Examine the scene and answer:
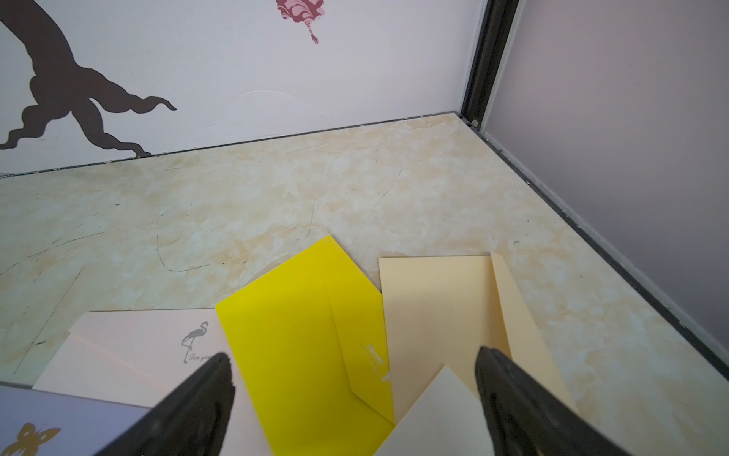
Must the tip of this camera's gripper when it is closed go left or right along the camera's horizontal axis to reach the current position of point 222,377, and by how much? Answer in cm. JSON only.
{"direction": "left", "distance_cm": 4.8}

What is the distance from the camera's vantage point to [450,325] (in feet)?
0.632

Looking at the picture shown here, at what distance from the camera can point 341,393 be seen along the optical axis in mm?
167

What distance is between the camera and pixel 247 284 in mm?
231

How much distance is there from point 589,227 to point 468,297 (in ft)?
0.711

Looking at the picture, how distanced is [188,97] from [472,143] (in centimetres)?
43.7

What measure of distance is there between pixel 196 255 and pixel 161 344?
8.2 centimetres

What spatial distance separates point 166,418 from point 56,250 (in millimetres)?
335

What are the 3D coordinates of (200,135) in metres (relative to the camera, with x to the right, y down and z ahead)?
(-0.258, -0.130, 0.425)

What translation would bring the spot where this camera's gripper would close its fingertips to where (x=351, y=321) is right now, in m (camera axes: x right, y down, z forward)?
(-0.004, 0.024, 0.104)

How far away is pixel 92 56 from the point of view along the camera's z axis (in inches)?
13.60

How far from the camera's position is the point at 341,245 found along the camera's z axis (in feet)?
0.839

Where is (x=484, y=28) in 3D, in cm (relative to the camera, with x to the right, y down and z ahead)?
(19.9, -27.3, 39.3)

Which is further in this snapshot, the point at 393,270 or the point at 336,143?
the point at 336,143

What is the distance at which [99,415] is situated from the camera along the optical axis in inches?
6.55

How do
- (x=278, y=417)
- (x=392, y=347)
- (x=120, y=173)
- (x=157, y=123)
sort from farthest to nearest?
1. (x=157, y=123)
2. (x=120, y=173)
3. (x=392, y=347)
4. (x=278, y=417)

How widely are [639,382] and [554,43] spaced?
347 millimetres

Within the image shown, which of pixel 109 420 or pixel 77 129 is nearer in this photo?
pixel 109 420

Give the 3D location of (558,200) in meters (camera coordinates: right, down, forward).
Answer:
(0.272, -0.023, 0.341)

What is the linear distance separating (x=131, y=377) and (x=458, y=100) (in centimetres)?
54.8

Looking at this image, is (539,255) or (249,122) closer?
(539,255)

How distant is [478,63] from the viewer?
42.2 cm

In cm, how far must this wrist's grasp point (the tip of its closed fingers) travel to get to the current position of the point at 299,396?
9.9

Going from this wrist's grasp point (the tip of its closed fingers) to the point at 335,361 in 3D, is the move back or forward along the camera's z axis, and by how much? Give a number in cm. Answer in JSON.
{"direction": "forward", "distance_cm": 8.5}

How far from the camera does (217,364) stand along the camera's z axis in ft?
0.287

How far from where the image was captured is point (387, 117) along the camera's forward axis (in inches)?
18.32

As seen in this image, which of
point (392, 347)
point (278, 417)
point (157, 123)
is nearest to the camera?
point (278, 417)
